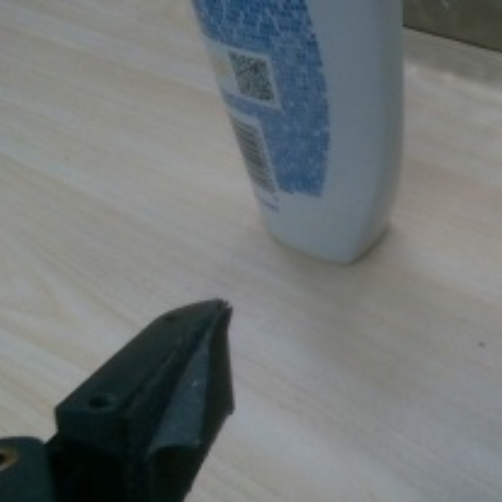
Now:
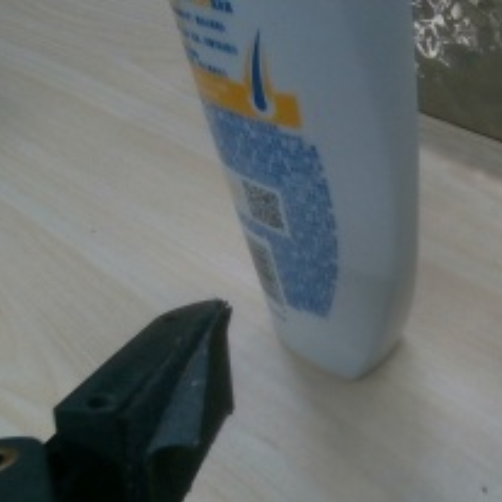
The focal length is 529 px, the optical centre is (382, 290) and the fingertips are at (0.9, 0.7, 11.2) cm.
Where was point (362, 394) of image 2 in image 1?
[357, 275]
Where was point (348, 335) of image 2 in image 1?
[338, 227]
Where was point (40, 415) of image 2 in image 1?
[43, 328]
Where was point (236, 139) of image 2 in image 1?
[221, 2]
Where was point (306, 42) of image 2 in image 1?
out of view
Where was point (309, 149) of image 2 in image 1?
[297, 2]
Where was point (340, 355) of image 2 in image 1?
[333, 244]
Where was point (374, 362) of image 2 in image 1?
[365, 248]
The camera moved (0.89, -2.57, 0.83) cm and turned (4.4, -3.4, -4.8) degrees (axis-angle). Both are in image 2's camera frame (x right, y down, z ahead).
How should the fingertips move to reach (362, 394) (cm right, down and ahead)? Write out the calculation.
Match in image 1: (357, 275)
Lens distortion: small
Corrected for the turn = (357, 275) rotated by (-4.4, 3.4, 4.8) degrees = (388, 315)
Parallax in y = 315 - 394 = -79 px
Pixels from centre = 315 - 290 = 25 px
Depth = (focal length * move down - pixels from centre * move ahead) / parallax = (529 * (-2.57) - 25 * 0.83) / (-79) = (-1359.53 - 20.75) / (-79) = -1380.28 / (-79) = 17.5 cm
Right of the camera = (x - centre x) * depth / focal length = (362 - 382) * 17.5 / 529 = -0.7 cm
Down from the camera = (y - centre y) * depth / focal length = (394 - 290) * 17.5 / 529 = 3.4 cm
Offset = (right, down, depth) - fingertips = (-0.7, 3.4, 17.5) - (0.9, 0.7, 11.2) = (-1.6, 2.7, 6.3) cm
Between the fingers? no
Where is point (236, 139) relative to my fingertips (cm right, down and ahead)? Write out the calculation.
Match in image 1: (221, 2)
Lens distortion: small
Corrected for the turn = (221, 2) rotated by (-4.4, 3.4, 4.8) degrees = (282, 46)
Parallax in y = 46 - 139 = -93 px
Pixels from centre = 46 - 290 = -244 px
Depth = (focal length * move down - pixels from centre * move ahead) / parallax = (529 * (-2.57) - (-244) * 0.83) / (-93) = (-1359.53 - (-202.52)) / (-93) = -1157.01 / (-93) = 12.4 cm
Right of the camera = (x - centre x) * depth / focal length = (236 - 382) * 12.4 / 529 = -3.4 cm
Down from the camera = (y - centre y) * depth / focal length = (139 - 290) * 12.4 / 529 = -3.5 cm
Offset = (right, down, depth) - fingertips = (-3.4, -3.5, 12.4) - (0.9, 0.7, 11.2) = (-4.3, -4.2, 1.2) cm
Between the fingers? no
